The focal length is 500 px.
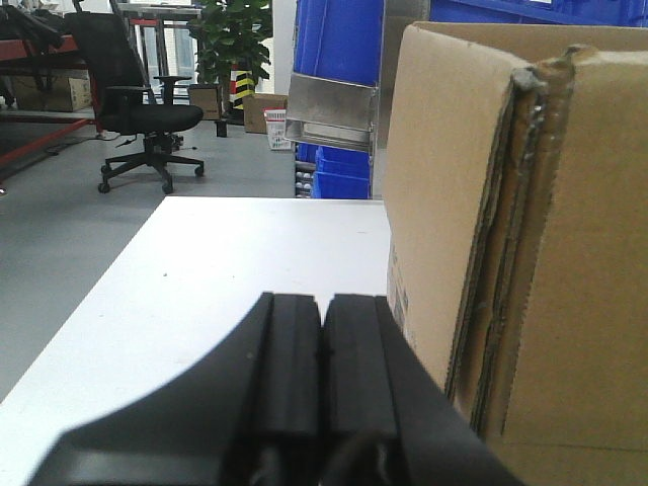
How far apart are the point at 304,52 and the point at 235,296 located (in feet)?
1.424

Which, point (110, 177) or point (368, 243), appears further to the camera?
point (110, 177)

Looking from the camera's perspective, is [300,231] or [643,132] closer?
[643,132]

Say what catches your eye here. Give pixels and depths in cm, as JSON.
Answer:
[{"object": "white table", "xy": [233, 253], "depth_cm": 61.5}]

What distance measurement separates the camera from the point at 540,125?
12.5 cm

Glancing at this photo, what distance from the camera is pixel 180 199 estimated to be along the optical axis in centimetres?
78.8

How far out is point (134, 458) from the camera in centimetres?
5.6

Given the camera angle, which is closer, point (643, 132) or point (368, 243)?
point (643, 132)

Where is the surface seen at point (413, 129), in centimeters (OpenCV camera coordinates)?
(5.3, -4.8, 26.2)

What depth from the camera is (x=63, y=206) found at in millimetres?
2685

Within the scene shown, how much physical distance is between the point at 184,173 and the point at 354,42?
2651mm

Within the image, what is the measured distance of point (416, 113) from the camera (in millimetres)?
256

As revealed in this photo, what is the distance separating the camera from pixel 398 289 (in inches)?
11.91

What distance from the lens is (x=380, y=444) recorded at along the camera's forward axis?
0.069m

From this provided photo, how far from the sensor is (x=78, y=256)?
2146 millimetres

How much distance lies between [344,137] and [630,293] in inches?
26.92

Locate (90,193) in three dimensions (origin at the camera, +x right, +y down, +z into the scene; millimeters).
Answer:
(-1271, -152, 2875)
